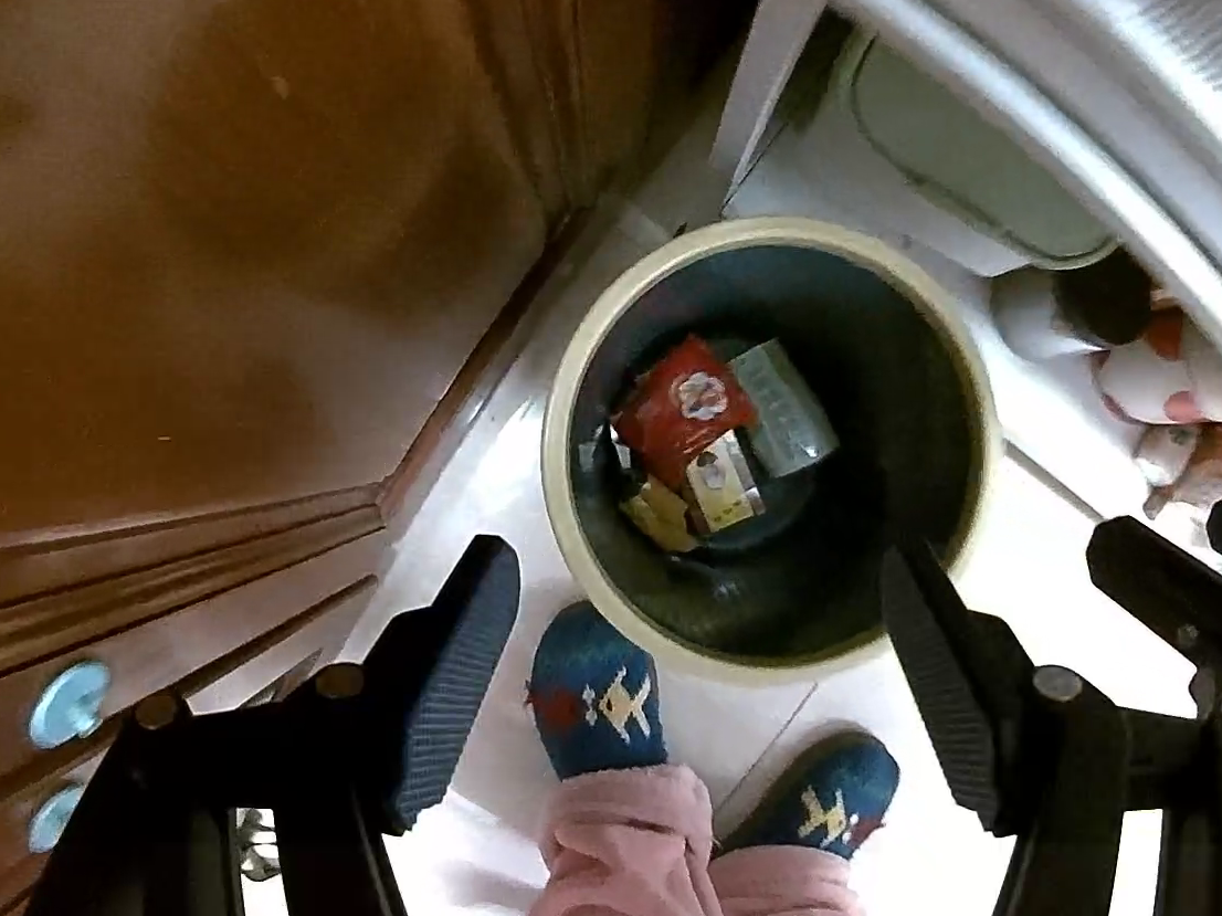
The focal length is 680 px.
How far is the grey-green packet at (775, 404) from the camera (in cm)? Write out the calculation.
Real size: about 10.7 cm
Opposite edges: (747, 349), (807, 468)
Size in pixels = sqrt((807 - 747)^2 + (468 - 349)^2) = 133 px
Distance = focal length * real size / size in pixels = 680 * 10.7 / 133 = 54.7 cm
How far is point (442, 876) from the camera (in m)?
0.53
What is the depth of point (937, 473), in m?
0.42
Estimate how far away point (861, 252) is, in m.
0.35
